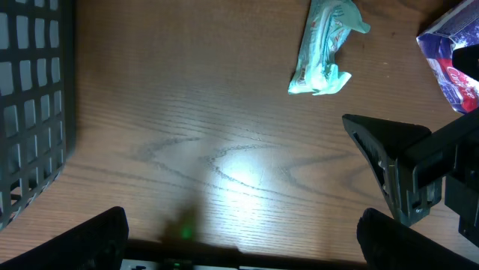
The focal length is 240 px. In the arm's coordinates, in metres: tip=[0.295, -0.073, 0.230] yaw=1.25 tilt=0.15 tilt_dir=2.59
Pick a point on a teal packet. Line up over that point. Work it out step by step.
Teal packet: pixel (334, 18)
Where the gripper would land: (235, 105)
Gap right in the image ≈ 0.101 m
Gap up in the image ≈ 0.101 m
Image right, in the arm's axes = (cos(yaw), sin(yaw)) = (cos(1.25), sin(1.25)) = (0.315, 0.949)
Image up, in the arm's axes = (-sin(yaw), cos(yaw)) = (-0.949, 0.315)
Move = gap right × image right + gap up × image up = 0.101 × (0.315, 0.949) + 0.101 × (-0.949, 0.315) = (-0.064, 0.128) m
Goal = tip + move = (0.295, -0.073) + (-0.064, 0.128) = (0.231, 0.055) m
Distance to move = √((-0.064)² + 0.128²) = 0.143 m
Already lined up (within 0.02 m)? 0.143 ≥ 0.02, so no
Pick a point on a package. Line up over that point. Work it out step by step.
Package: pixel (451, 34)
Where the gripper would land: (235, 105)
Gap right in the image ≈ 0.229 m
Gap up in the image ≈ 0.088 m
Image right, in the arm's axes = (cos(yaw), sin(yaw)) = (cos(1.25), sin(1.25)) = (0.315, 0.949)
Image up, in the arm's axes = (-sin(yaw), cos(yaw)) = (-0.949, 0.315)
Move = gap right × image right + gap up × image up = 0.229 × (0.315, 0.949) + 0.088 × (-0.949, 0.315) = (-0.011, 0.245) m
Goal = tip + move = (0.295, -0.073) + (-0.011, 0.245) = (0.284, 0.172) m
Distance to move = √((-0.011)² + 0.245²) = 0.245 m
Already lined up (within 0.02 m)? 0.245 ≥ 0.02, so no
